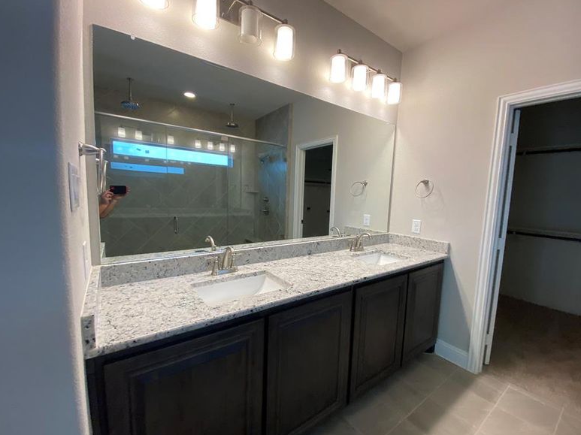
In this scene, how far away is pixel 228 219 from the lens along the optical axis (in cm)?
161

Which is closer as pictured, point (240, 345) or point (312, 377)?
point (240, 345)

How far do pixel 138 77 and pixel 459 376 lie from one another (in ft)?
9.28

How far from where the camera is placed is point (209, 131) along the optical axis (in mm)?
1517

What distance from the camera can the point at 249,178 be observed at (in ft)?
5.58

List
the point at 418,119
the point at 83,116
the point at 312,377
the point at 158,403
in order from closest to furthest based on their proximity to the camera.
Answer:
the point at 158,403 → the point at 83,116 → the point at 312,377 → the point at 418,119

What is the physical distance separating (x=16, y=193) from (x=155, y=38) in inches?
44.4

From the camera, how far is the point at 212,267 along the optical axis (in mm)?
1408

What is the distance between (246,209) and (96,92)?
94 centimetres

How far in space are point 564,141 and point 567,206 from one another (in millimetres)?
748

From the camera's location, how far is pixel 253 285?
1.42 metres

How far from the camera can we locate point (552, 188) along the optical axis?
2.99 meters

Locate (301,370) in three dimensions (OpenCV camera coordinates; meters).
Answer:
(0.05, 0.74, 1.21)

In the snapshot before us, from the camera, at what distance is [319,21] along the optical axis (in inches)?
69.5

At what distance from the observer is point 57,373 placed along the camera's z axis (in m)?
0.52

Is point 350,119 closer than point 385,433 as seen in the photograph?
No

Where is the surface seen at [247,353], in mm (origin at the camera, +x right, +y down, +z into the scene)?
(-173, 551, 1024)

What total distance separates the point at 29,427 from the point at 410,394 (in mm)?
1945

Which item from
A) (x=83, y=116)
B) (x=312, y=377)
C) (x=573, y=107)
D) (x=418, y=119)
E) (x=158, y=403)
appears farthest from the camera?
(x=573, y=107)

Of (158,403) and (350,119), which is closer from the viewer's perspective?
(158,403)

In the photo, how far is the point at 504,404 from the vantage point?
1.62 meters

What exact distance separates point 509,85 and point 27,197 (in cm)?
248

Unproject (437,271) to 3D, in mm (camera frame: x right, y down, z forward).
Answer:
(1169, 429, 1986)
